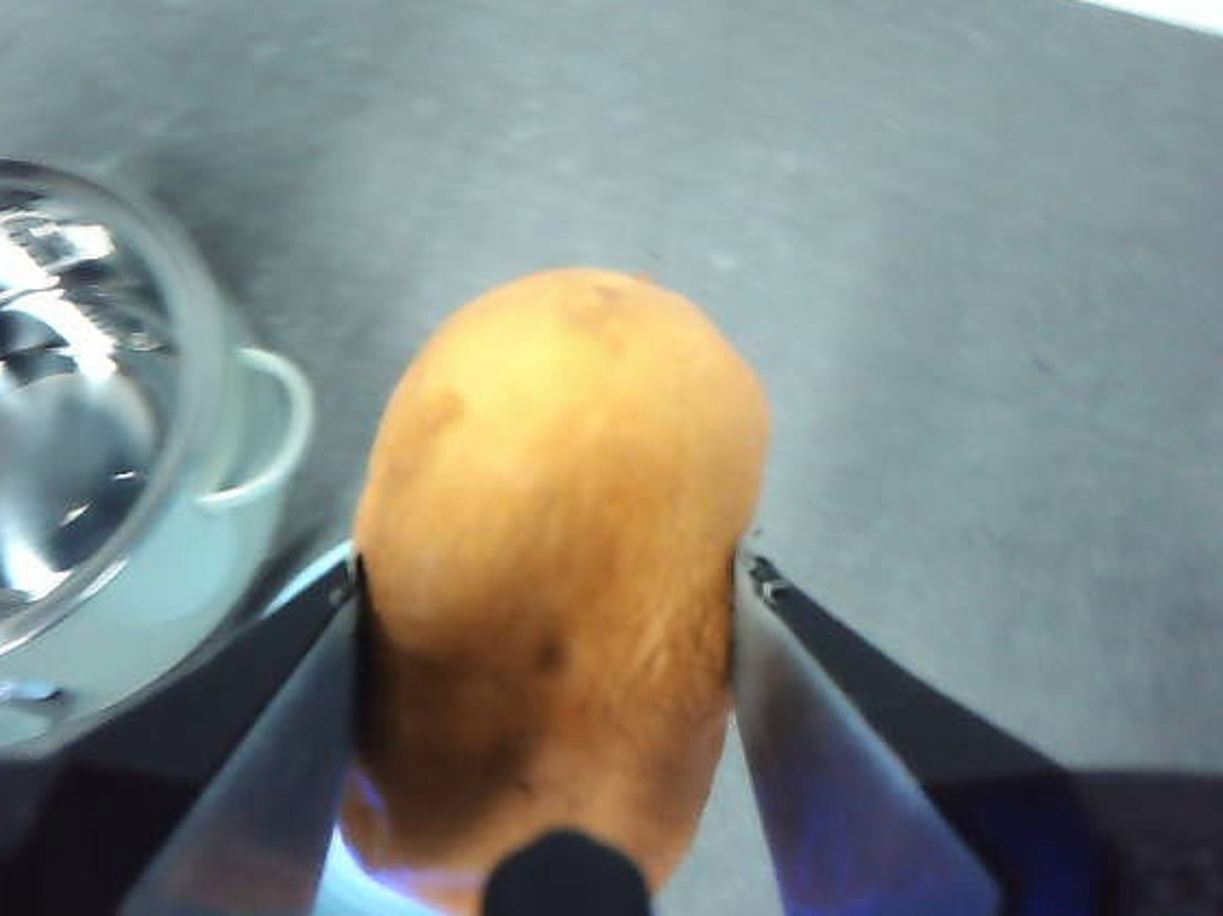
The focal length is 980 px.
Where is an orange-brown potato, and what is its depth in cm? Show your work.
Pixel: (569, 460)
Endpoints: (366, 568), (730, 621)
Span in pixels = √((730 - 366)² + (621 - 568)²) = 368 px
Physical span ≈ 4.5 cm
Distance from the camera = focal length × physical span / span in pixels = 980 × 4.5 / 368 = 12.0 cm
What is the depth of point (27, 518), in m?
0.504
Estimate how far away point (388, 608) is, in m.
0.115
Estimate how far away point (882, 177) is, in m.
0.604
